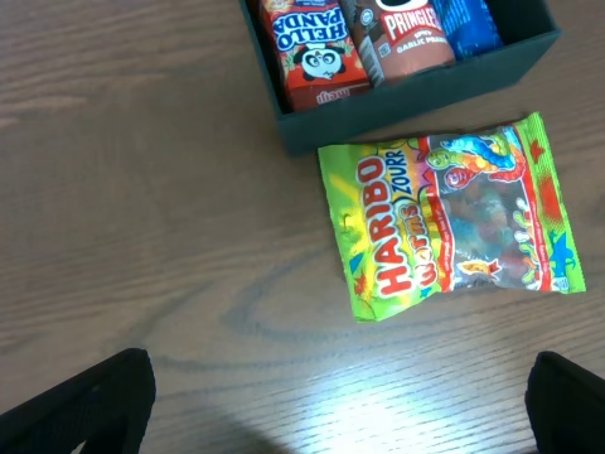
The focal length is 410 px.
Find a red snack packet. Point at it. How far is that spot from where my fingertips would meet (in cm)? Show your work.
Where the fingertips would meet: at (333, 372), depth: about 9.5 cm
Red snack packet: at (324, 75), depth: about 29.7 cm
Ahead = object depth - fingertip depth = 29.7 - 9.5 = 20.2 cm
Right of the fingertips: about -0.9 cm
Down from the fingertips: about -14.5 cm
Distance = sqrt(ahead^2 + right^2 + down^2) = sqrt(20.2^2 + (-0.9)^2 + (-14.5)^2) = 24.9 cm
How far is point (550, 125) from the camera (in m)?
0.342
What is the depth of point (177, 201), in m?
0.338
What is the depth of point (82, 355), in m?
0.324
